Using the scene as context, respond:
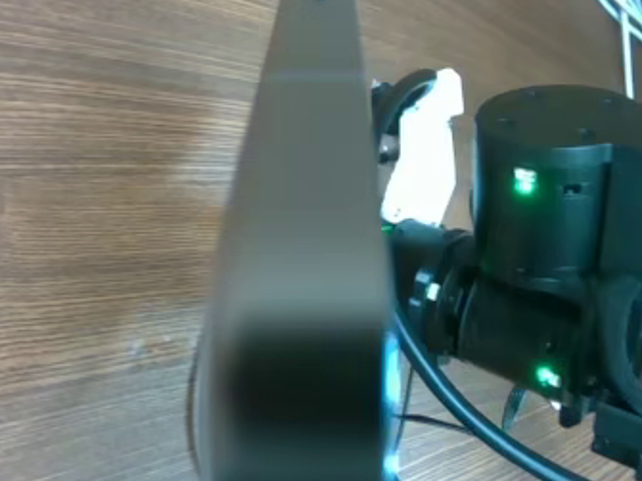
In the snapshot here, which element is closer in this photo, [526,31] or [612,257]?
[612,257]

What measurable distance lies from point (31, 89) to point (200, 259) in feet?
0.42

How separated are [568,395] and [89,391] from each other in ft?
0.75

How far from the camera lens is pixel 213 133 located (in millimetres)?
374

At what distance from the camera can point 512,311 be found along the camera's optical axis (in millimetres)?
250

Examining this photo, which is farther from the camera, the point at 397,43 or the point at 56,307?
the point at 397,43

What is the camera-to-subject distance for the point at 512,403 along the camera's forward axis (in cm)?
59.7

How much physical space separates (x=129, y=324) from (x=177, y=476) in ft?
0.30

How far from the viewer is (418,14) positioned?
51.9 centimetres

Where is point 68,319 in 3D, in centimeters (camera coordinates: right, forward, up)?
(-12.7, 31.0, -3.9)

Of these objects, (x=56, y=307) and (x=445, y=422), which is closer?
(x=56, y=307)

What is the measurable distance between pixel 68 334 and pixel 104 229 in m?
0.06

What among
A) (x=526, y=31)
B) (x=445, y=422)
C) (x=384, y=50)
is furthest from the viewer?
(x=526, y=31)

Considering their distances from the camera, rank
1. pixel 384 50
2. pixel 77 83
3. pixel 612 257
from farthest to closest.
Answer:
pixel 384 50
pixel 77 83
pixel 612 257

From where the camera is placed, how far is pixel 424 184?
0.32m

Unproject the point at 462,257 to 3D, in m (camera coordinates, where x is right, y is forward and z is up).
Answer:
(0.062, 0.273, -0.008)

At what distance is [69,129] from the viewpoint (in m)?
0.31

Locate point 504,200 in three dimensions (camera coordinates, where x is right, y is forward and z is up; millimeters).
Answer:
(65, 218, 14)

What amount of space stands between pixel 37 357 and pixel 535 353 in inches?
9.01

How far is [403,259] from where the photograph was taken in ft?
0.94

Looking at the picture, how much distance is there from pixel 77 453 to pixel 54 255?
100 millimetres

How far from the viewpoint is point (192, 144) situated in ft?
1.19

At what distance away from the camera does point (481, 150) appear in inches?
8.65
